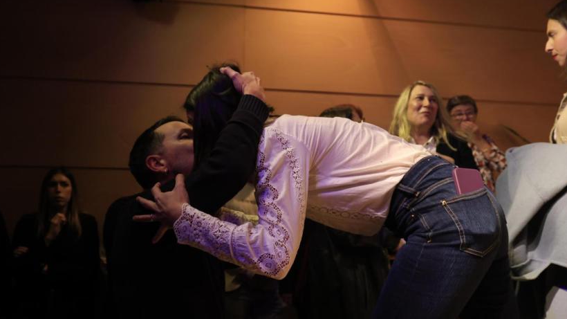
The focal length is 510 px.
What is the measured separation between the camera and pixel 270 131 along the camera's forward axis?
3.87ft

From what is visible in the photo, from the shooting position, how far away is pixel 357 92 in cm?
336

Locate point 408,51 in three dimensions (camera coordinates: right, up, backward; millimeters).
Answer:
(842, 727, -3481)

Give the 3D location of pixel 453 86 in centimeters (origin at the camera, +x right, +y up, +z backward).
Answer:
(115, 50, -349)

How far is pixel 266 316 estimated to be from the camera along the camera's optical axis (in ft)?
7.13

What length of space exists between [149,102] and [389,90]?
1.56 meters

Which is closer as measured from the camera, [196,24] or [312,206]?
[312,206]

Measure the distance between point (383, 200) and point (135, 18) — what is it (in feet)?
8.11

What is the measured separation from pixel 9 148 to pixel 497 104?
3138 millimetres

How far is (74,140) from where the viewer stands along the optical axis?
3.03m

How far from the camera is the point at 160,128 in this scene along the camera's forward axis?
1.44 m

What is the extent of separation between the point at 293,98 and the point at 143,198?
2.19 metres

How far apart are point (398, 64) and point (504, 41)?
828 millimetres

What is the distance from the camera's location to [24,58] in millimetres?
3049

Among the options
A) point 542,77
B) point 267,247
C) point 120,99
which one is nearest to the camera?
point 267,247

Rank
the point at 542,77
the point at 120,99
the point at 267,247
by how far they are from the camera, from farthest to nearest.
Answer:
the point at 542,77 > the point at 120,99 > the point at 267,247

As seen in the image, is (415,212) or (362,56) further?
(362,56)

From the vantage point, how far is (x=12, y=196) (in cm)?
294

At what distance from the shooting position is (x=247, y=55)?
326cm

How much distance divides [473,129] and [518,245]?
188cm

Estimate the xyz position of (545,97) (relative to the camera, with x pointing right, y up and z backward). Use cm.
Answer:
(185, 43, -364)

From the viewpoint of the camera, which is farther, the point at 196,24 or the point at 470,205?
the point at 196,24

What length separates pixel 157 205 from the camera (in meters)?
1.11
